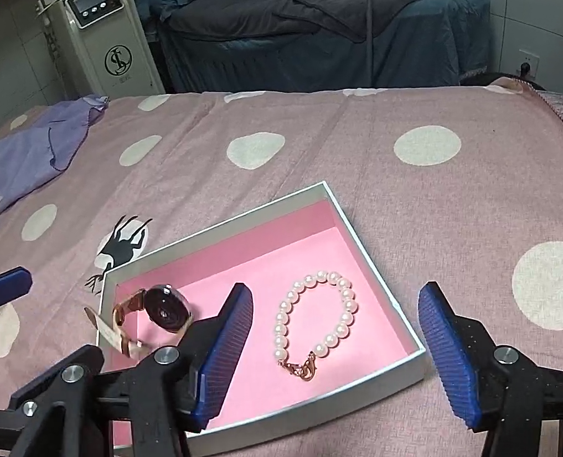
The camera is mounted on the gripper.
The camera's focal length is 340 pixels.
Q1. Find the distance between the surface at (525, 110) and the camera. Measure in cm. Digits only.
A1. 29.6

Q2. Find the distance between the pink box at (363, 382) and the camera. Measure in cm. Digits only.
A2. 14.6

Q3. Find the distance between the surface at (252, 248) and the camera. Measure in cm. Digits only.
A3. 27.7

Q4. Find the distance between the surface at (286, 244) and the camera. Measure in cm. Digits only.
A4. 28.3

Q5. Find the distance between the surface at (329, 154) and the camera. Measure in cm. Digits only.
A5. 34.9

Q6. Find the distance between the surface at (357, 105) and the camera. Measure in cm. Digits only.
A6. 40.6

